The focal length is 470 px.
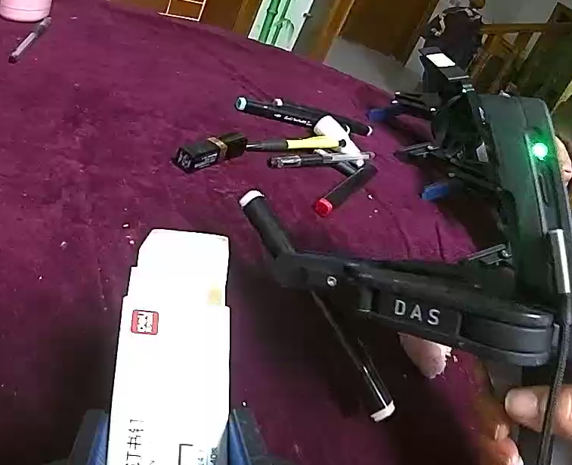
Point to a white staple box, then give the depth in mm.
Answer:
[175,354], 119 mm

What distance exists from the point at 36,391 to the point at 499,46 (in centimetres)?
375.7

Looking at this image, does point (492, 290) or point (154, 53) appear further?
point (154, 53)

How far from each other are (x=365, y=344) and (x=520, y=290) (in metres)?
0.154

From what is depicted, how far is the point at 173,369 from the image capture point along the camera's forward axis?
0.379 ft

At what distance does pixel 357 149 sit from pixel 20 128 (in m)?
0.343

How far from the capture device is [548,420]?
15.8 centimetres

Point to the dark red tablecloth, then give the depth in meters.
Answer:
(51, 172), 0.291 meters

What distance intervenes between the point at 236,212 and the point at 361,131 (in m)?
0.306

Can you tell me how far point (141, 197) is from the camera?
31.5 cm

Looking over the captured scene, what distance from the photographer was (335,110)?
633 mm

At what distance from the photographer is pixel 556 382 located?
0.153 m

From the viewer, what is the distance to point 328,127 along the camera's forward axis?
50.6 centimetres

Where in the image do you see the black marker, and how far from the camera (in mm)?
[353,354], 274 mm

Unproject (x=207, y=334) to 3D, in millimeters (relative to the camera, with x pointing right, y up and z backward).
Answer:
(-22, -28, -126)

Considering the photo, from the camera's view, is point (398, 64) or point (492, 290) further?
point (398, 64)

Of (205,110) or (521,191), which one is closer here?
(521,191)

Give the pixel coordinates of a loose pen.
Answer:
(29, 40)

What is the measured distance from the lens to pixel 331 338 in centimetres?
29.6

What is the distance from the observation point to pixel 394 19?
451.0 centimetres

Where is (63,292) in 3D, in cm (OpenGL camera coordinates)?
(-11.8, -3.1, -22.5)
